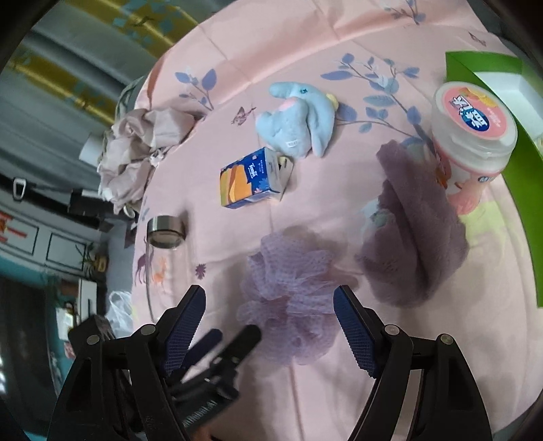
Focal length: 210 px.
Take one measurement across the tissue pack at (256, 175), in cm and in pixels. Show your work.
Physical size ≈ 9.3 cm
Opposite edges: (218, 184), (293, 168)
Size in pixels = √((293 − 218)² + (184 − 168)²) = 77 px
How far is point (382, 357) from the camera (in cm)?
6.0
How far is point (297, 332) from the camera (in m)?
0.171
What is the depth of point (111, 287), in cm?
145.6
